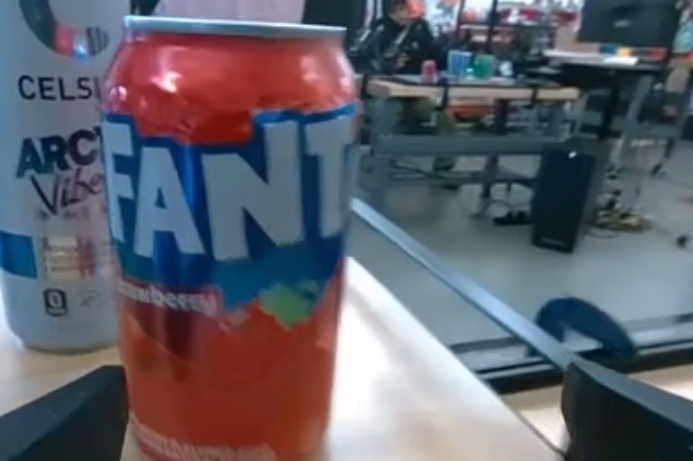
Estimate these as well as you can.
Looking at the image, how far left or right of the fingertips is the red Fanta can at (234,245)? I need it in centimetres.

It's 2.3 cm to the left.

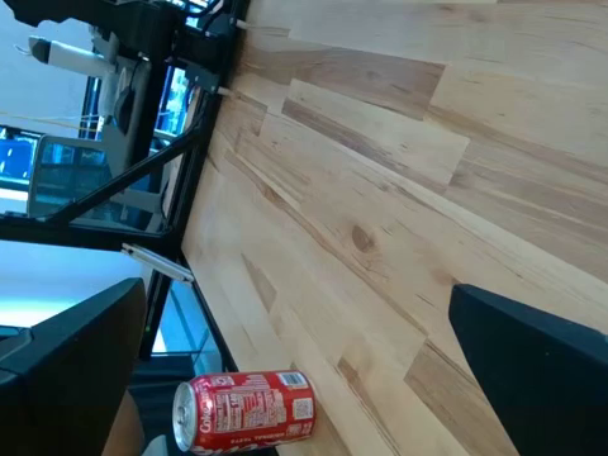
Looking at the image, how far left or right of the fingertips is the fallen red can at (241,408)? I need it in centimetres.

It's 3.3 cm to the left.

